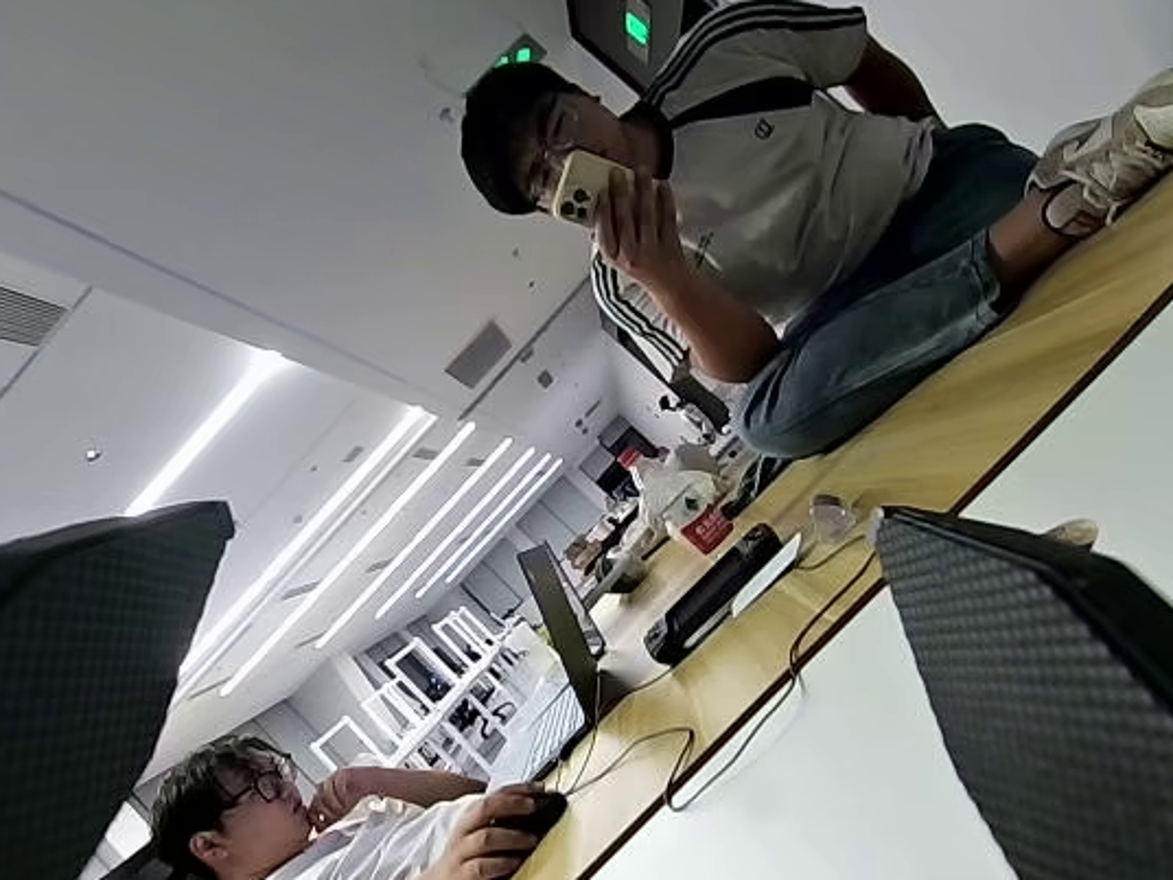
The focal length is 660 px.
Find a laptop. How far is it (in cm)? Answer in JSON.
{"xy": [581, 692], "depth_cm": 84.2}
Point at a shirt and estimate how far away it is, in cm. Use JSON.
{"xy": [786, 191], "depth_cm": 96.3}
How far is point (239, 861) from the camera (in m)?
1.017
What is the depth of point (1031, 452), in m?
0.425
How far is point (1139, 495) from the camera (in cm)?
30.5
